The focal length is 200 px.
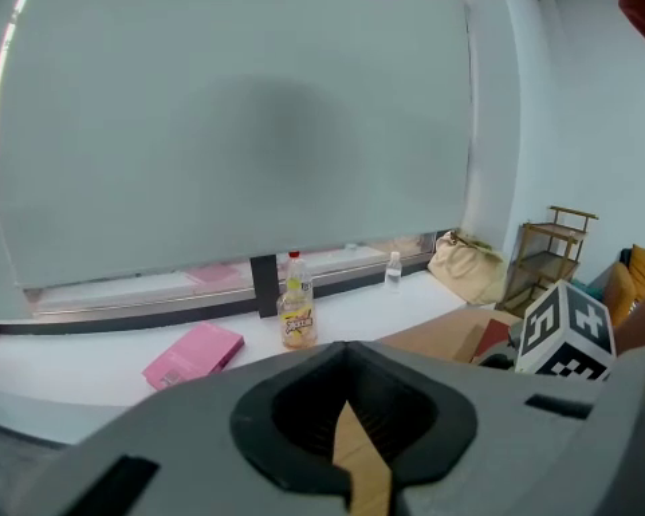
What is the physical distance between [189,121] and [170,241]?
0.290 metres

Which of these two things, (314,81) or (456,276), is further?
(456,276)

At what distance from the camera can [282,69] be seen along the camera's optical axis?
381 millimetres

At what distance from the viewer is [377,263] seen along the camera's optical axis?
0.913 m

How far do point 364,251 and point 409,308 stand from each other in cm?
37.4

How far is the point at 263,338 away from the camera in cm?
58.0

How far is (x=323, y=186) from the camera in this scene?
53.7 centimetres

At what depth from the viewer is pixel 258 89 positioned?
15.19 inches

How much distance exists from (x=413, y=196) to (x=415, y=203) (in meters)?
0.028

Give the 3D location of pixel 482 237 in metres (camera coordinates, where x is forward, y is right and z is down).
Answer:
(0.793, 0.758, -0.086)

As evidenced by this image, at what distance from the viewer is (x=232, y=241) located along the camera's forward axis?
1.643 feet

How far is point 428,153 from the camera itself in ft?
2.051

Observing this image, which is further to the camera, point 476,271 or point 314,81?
point 476,271

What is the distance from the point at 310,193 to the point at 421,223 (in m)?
0.465

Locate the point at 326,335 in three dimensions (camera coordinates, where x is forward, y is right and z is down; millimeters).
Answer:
(581, 10, 230)

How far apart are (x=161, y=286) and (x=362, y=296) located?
0.770 m

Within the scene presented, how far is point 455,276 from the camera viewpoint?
781mm

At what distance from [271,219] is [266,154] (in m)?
0.164

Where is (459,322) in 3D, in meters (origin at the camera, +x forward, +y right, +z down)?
(0.485, 0.379, 0.188)

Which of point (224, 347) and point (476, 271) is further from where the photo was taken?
point (476, 271)

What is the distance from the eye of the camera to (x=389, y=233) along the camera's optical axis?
0.674 meters
